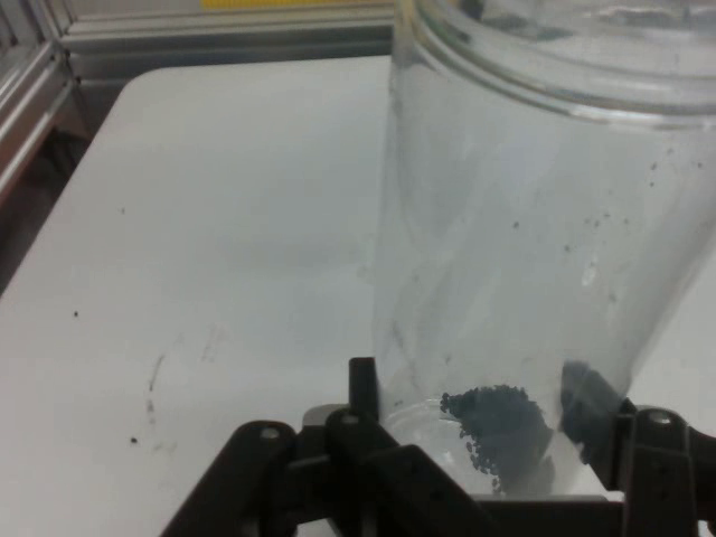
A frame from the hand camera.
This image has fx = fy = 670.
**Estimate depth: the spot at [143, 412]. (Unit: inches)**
12.2

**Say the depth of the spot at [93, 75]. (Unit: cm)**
72.0

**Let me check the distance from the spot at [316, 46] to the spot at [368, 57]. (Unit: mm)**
171

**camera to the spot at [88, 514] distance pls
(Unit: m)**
0.277

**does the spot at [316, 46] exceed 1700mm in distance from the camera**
No

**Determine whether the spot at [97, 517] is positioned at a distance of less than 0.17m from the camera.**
No

